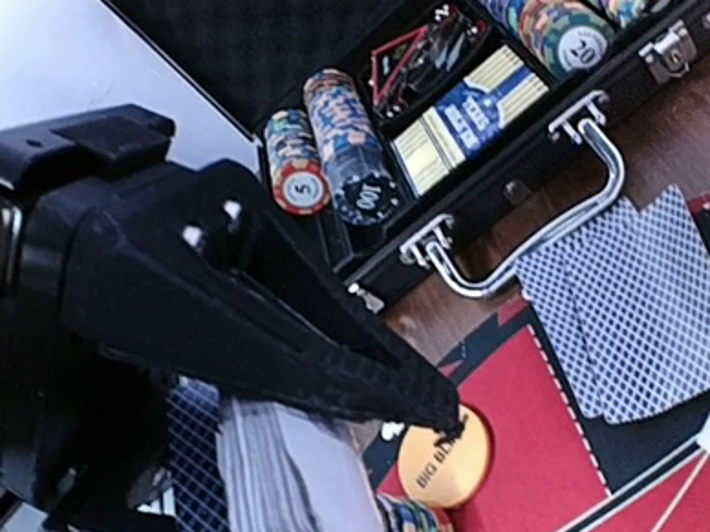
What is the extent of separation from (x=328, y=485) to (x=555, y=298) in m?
0.178

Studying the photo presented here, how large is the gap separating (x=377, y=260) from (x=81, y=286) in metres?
0.225

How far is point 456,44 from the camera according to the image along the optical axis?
376 mm

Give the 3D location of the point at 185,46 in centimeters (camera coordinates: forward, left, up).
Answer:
(46.9, 13.5, 17.9)

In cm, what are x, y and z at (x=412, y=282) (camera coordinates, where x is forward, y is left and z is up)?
(33.0, -3.1, -0.9)

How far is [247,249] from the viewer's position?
0.139m

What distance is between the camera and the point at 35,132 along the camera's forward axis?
10.5 cm

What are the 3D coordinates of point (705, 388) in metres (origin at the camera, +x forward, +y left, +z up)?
(0.190, -0.122, -0.040)

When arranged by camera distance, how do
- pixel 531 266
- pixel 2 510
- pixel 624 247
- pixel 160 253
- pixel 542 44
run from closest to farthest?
pixel 160 253, pixel 2 510, pixel 624 247, pixel 531 266, pixel 542 44

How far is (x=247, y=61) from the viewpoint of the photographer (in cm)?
47.2

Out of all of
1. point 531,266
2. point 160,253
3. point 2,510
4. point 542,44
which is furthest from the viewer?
point 542,44

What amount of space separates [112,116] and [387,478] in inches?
8.55

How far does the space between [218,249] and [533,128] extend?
0.198 m

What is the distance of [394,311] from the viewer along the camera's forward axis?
33.7 centimetres

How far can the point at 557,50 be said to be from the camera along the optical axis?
288mm

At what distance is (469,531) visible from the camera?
239 millimetres

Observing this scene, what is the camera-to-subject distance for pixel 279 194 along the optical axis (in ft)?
1.372

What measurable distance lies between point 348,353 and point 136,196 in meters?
0.049

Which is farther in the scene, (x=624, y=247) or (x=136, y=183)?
(x=624, y=247)

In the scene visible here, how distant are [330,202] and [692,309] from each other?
0.821 ft

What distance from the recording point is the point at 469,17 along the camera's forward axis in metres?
0.379

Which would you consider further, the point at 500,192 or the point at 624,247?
the point at 500,192
